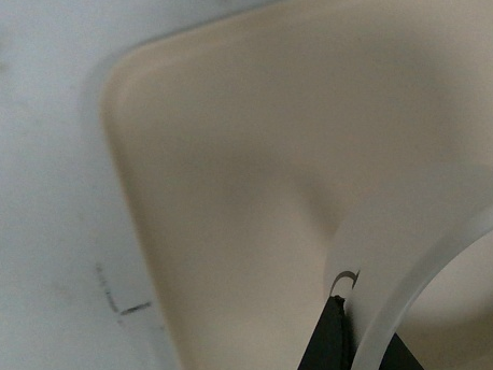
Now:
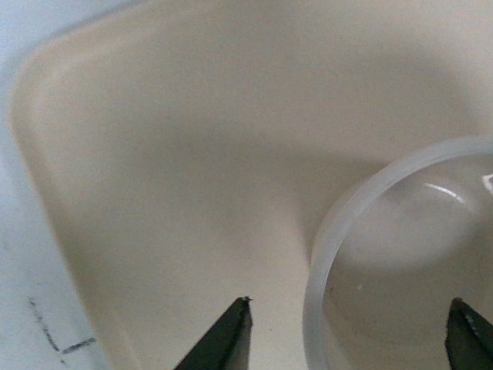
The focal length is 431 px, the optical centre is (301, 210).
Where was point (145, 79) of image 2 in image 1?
[212, 84]
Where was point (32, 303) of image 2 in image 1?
[99, 269]
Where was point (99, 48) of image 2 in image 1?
[176, 57]
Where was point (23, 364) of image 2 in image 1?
[85, 321]
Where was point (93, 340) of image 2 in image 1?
[148, 305]
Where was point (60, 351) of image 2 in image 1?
[119, 312]
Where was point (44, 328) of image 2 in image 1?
[107, 291]
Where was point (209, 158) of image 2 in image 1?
[261, 154]
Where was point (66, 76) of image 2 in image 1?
[145, 78]
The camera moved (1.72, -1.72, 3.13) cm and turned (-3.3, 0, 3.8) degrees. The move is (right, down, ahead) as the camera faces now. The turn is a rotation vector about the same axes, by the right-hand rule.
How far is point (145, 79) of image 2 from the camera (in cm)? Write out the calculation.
In image 1: (212, 84)
Lens distortion: small
Corrected for the turn = (212, 84) rotated by (3.3, 0, -3.8) degrees = (201, 63)
Parallax in x = 201 − 145 = 56 px
Pixels from centre = 201 − 301 = -100 px
Depth = (focal length × move right − pixels from centre × move ahead) ÷ parallax = (431 × 1.72 − (-100) × 3.13) ÷ 56 = (741.32 − (-313)) ÷ 56 = 1054.32 ÷ 56 = 18.8 cm
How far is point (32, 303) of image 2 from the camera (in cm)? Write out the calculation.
In image 1: (99, 269)
Lens distortion: small
Corrected for the turn = (99, 269) rotated by (3.3, 0, -3.8) degrees = (104, 257)
Parallax in x = 104 − 32 = 72 px
Pixels from centre = 104 − 301 = -197 px
Depth = (focal length × move right − pixels from centre × move ahead) ÷ parallax = (431 × 1.72 − (-197) × 3.13) ÷ 72 = (741.32 − (-616.61)) ÷ 72 = 1357.93 ÷ 72 = 18.9 cm
